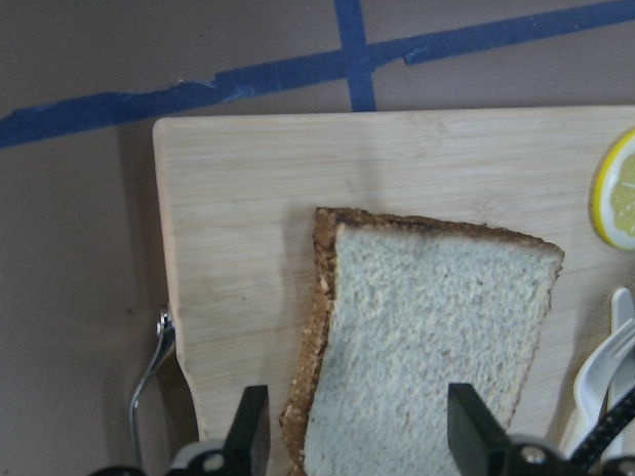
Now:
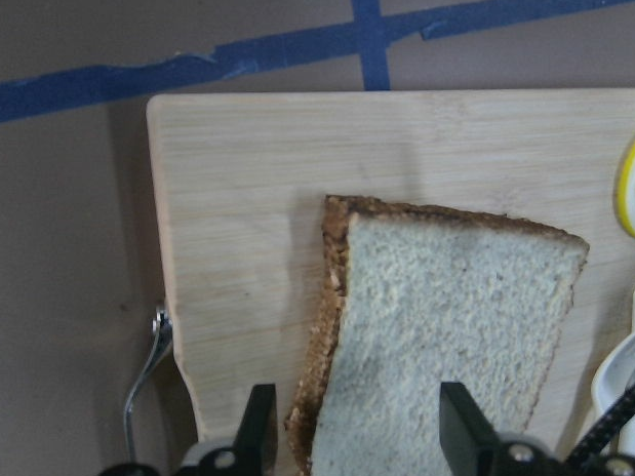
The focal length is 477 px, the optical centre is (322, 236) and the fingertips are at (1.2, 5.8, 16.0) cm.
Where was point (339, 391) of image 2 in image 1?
[329, 388]
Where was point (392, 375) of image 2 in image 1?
[379, 374]
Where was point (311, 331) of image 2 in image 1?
[303, 333]
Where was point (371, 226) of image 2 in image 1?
[357, 235]
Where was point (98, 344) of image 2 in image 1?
[107, 345]
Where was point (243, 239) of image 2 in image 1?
[240, 248]
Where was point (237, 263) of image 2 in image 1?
[235, 269]
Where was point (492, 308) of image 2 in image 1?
[473, 311]
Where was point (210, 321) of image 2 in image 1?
[210, 323]
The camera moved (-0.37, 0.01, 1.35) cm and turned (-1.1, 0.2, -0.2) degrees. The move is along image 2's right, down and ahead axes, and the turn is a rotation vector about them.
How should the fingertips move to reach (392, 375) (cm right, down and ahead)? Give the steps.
Same point in image 1: (379, 374)
Lens distortion: small
With the camera's turn undone = (379, 374) rotated by (1.1, -0.2, 0.2) degrees = (377, 364)
Parallax in x = 377 - 392 = -15 px
Pixels from centre = 377 - 322 = 55 px
Depth = (focal length · move right - pixels from centre · move ahead) / parallax = (477 · (-0.37) - 55 · 1.35) / (-15) = (-176.49 - 74.25) / (-15) = -250.74 / (-15) = 16.7 cm
Right of the camera = (x - centre x) · depth / focal length = (392 - 322) · 16.7 / 477 = 2.5 cm
Down from the camera = (y - centre y) · depth / focal length = (375 - 236) · 16.7 / 477 = 4.9 cm
From the fingertips = (right, down, depth) - fingertips = (2.5, 4.9, 16.7) - (1.2, 5.8, 16.0) = (1.3, -0.9, 0.7) cm
Would closing now pinch that exact spot? maybe
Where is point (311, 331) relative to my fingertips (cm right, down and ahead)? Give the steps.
Same point in image 1: (303, 333)
Lens distortion: small, but the parallax is too slight for a reliable depth
Depth by eye ≈ 16.4 cm
Right of the camera = (x - centre x) · depth / focal length = (311 - 322) · 16.4 / 477 = -0.4 cm
Down from the camera = (y - centre y) · depth / focal length = (331 - 236) · 16.4 / 477 = 3.3 cm
From the fingertips = (right, down, depth) - fingertips = (-0.4, 3.3, 16.4) - (1.2, 5.8, 16.0) = (-1.6, -2.5, 0.4) cm
Would closing now pinch that exact spot? no
